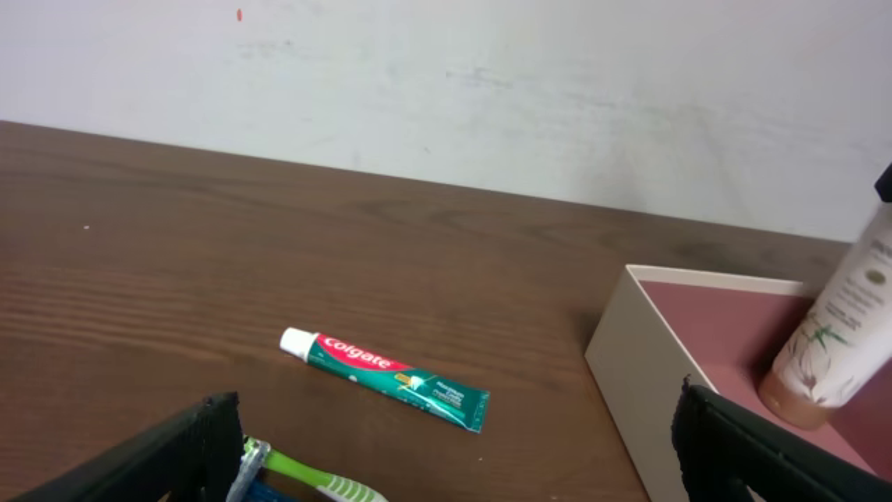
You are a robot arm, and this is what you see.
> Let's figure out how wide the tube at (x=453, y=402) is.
2.2 cm or so.
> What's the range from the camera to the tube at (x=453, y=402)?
Roughly 29.6 cm.
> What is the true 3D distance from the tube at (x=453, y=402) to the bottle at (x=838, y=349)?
Straight line: 25.8 cm.
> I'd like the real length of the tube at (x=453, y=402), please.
14.5 cm.
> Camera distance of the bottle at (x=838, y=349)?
29.8 cm or so.
